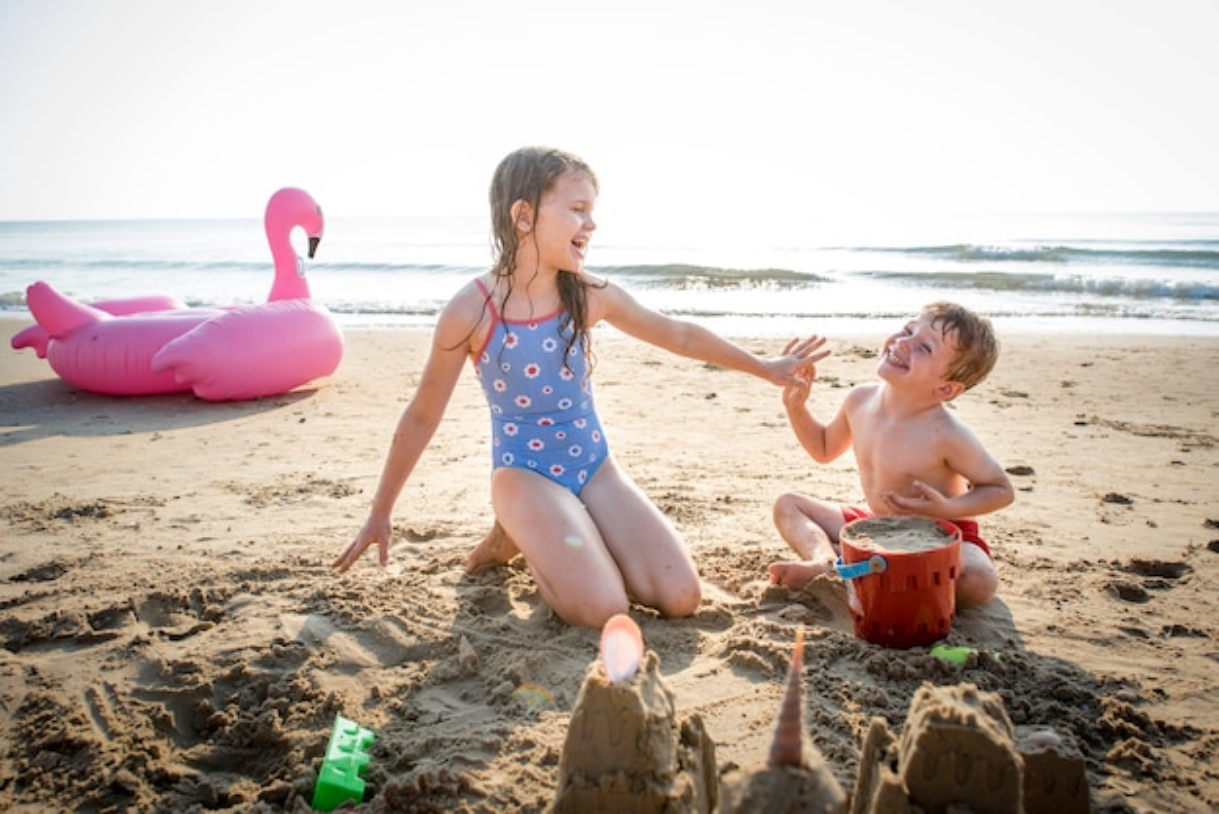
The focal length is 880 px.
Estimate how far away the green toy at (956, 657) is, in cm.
275.8
